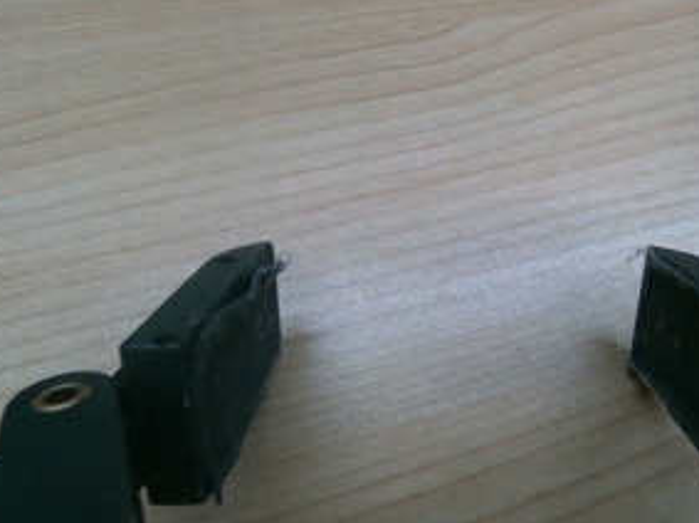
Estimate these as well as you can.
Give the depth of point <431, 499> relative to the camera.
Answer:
roughly 94 mm
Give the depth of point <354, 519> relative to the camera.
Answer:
roughly 94 mm
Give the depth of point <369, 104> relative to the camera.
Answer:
roughly 138 mm
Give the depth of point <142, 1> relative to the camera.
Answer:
roughly 165 mm
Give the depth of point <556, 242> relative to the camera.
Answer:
roughly 114 mm
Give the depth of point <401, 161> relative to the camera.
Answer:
roughly 128 mm
